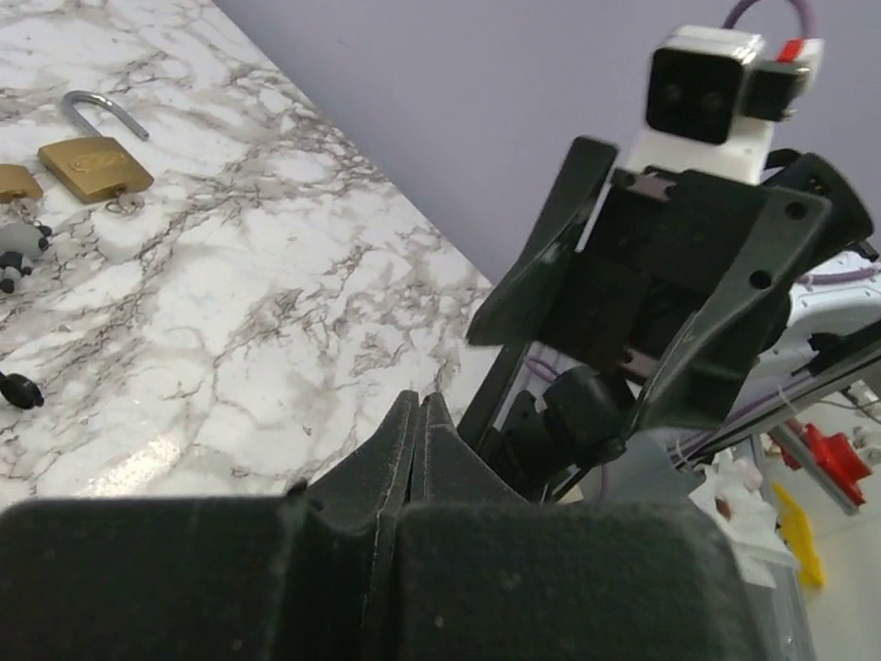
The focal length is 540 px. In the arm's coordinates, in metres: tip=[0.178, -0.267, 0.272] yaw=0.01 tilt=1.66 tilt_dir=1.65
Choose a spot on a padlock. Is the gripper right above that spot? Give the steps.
Padlock: pixel (97, 168)
Spot straight below the gripper: (153, 645)
Gap right in the image ~ -0.173 m
Gap up in the image ~ 0.310 m
Image right, in the arm's axes = (cos(yaw), sin(yaw)) = (cos(0.01), sin(0.01)) = (1.000, 0.010)
Image up, in the arm's axes = (-sin(yaw), cos(yaw)) = (-0.010, 1.000)
Move = gap right * image right + gap up * image up = -0.173 * (1.000, 0.010) + 0.310 * (-0.010, 1.000) = (-0.176, 0.308) m
Goal = tip + move = (0.178, -0.267) + (-0.176, 0.308) = (0.002, 0.041) m
Distance to move = sqrt((-0.176)**2 + 0.308**2) = 0.355 m
Lined up (within 0.02 m)? 0.355 >= 0.02, so no
